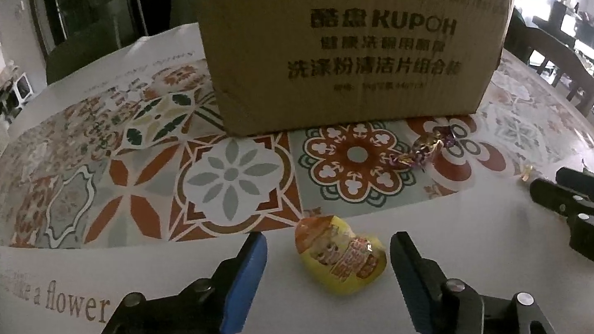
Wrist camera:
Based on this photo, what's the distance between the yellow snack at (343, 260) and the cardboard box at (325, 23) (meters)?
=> About 0.131 m, straight-line.
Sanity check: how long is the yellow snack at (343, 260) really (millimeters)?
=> I'd put the yellow snack at (343, 260) at 46 mm.
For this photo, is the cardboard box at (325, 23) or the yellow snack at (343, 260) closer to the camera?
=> The yellow snack.
